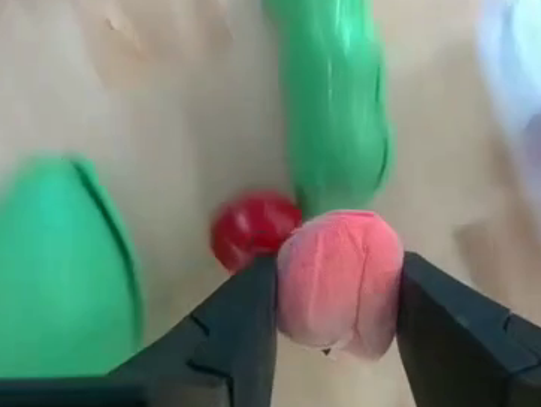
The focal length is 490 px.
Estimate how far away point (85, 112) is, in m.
0.147
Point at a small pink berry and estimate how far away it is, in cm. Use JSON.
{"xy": [335, 282], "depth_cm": 9.4}
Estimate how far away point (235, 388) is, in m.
0.060
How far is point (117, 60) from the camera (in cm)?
14.9
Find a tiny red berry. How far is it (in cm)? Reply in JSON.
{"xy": [254, 228], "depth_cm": 13.5}
